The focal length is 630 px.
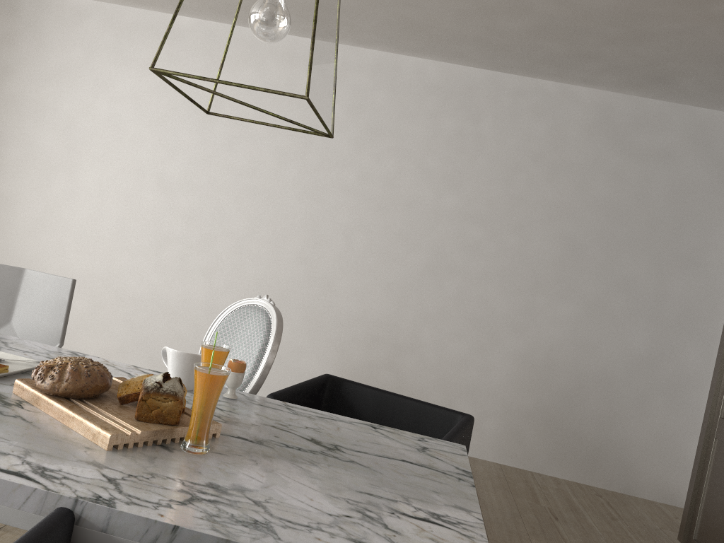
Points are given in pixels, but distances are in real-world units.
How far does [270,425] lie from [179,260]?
282cm

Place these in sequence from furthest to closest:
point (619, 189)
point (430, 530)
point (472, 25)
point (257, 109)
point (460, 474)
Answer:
point (619, 189), point (472, 25), point (460, 474), point (257, 109), point (430, 530)

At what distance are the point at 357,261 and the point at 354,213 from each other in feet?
1.00

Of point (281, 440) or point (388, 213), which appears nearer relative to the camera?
point (281, 440)

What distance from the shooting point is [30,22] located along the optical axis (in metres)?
4.24

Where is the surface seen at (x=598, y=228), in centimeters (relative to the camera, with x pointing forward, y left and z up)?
(383, -144, 26)

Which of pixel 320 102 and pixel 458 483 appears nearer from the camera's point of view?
pixel 320 102

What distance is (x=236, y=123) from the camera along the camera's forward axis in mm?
4075

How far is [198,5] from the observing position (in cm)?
387

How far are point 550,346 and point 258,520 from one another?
3.17 m

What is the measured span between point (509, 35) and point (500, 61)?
387mm

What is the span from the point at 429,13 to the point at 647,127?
1.55 meters

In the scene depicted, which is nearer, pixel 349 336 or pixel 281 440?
pixel 281 440

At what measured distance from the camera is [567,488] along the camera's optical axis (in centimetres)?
364

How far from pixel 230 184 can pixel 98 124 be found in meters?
0.99

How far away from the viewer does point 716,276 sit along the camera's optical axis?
148 inches

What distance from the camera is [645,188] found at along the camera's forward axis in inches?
150

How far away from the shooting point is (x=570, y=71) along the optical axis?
365 cm

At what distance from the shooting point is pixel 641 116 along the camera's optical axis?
150 inches

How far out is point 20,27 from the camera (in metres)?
4.24

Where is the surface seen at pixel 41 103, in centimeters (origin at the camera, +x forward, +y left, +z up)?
(422, 216, 113)

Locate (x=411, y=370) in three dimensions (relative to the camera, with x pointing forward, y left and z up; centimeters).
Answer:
(392, -31, -62)

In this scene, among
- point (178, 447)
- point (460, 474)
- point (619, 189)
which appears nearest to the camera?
point (178, 447)
